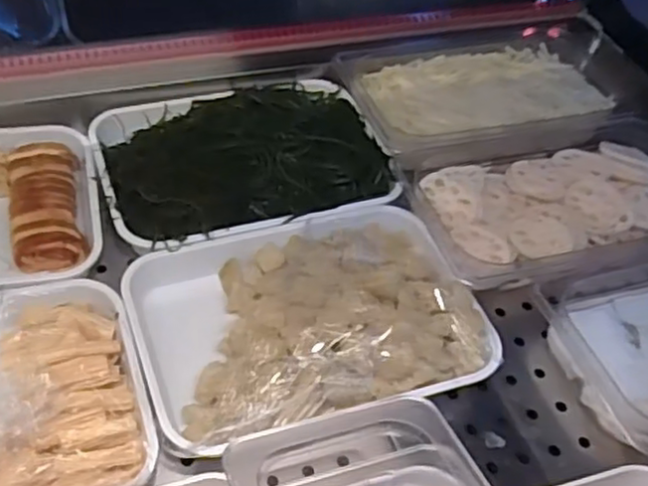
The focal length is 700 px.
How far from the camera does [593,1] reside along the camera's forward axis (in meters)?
0.938

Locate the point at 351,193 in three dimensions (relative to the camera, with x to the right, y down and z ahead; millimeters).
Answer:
(24, -49, 716)

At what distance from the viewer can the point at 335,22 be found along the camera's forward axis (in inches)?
39.77

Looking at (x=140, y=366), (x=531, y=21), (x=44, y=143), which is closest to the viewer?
(x=140, y=366)

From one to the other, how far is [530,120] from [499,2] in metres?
0.290

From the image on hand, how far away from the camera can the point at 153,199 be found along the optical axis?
625 millimetres

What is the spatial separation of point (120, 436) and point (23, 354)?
0.377ft

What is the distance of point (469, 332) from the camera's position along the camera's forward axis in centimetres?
60.0

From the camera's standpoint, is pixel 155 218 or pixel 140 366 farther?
pixel 155 218

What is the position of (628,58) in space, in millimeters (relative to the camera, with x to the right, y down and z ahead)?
(361, -220, 916)

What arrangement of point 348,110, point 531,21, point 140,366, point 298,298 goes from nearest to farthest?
point 140,366 < point 298,298 < point 348,110 < point 531,21

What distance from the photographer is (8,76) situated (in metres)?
0.856

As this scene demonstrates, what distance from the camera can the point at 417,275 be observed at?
2.090 feet

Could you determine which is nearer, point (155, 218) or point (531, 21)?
point (155, 218)

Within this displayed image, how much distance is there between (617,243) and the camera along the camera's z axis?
0.713 meters

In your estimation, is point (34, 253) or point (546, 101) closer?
point (34, 253)

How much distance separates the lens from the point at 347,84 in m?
0.804

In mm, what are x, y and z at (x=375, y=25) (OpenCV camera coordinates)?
(67, -308, 1036)

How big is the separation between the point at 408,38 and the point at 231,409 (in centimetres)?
71.8

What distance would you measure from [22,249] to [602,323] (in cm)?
52.4

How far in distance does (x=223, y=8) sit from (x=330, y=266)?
0.507 meters

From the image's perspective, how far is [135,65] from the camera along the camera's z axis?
0.951 m

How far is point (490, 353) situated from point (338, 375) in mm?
137
